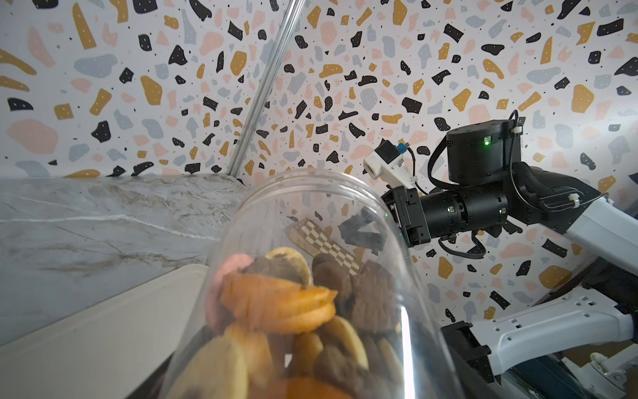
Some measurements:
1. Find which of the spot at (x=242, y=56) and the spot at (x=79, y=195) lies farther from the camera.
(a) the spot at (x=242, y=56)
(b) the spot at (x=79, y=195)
(a)
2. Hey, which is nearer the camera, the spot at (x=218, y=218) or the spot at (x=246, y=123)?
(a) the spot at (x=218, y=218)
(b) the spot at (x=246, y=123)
(a)
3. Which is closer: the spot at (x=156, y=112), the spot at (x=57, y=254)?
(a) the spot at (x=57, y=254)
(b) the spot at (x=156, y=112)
(a)
